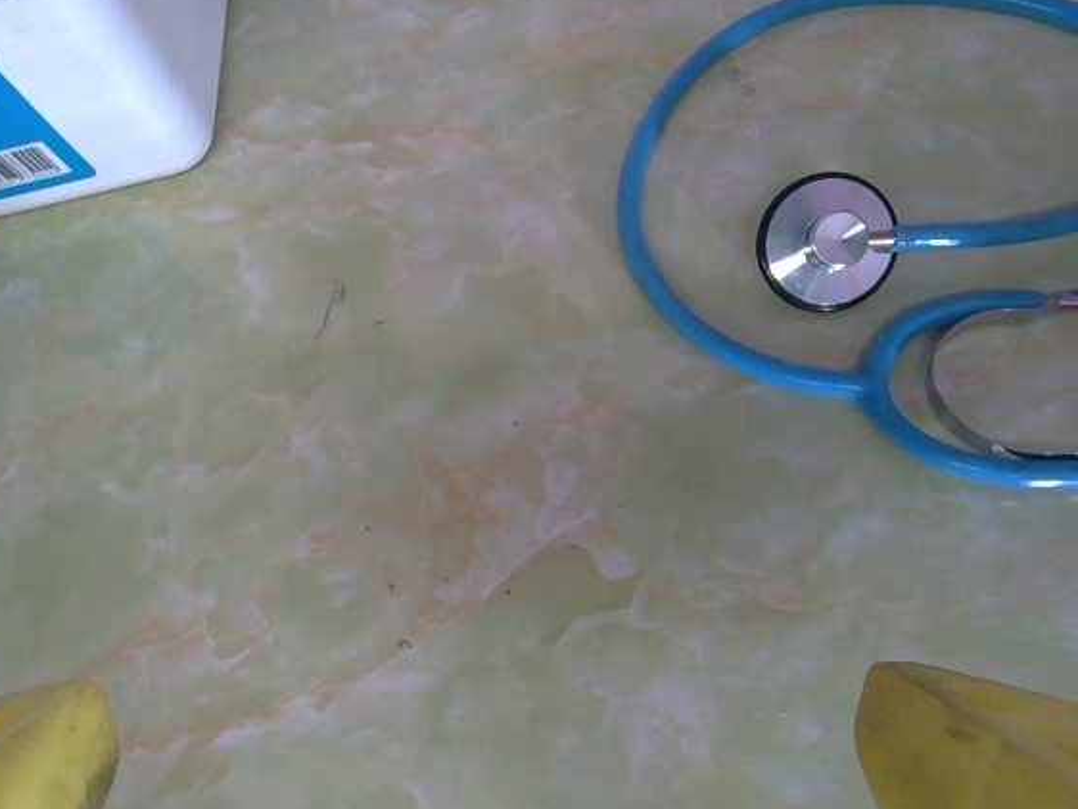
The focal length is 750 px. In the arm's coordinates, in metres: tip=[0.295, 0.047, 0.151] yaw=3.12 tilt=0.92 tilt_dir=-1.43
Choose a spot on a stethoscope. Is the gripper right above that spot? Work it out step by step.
Stethoscope: pixel (829, 244)
Spot straight below the gripper: (586, 755)
Error right in the image ≈ 0.094 m
Error up in the image ≈ 0.148 m
Image right, in the arm's axes = (cos(yaw), sin(yaw)) = (cos(3.12), sin(3.12)) = (-1.000, 0.022)
Image up, in the arm's axes = (-sin(yaw), cos(yaw)) = (-0.022, -1.000)
Move = error right * image right + error up * image up = 0.094 * (-1.000, 0.022) + 0.148 * (-0.022, -1.000) = (-0.097, -0.146) m
New position = tip + move = (0.295, 0.047) + (-0.097, -0.146) = (0.198, -0.099) m
Length of the move = sqrt((-0.097)^2 + (-0.146)^2) = 0.175 m
Lined up (within 0.02 m)? 0.175 >= 0.02, so no
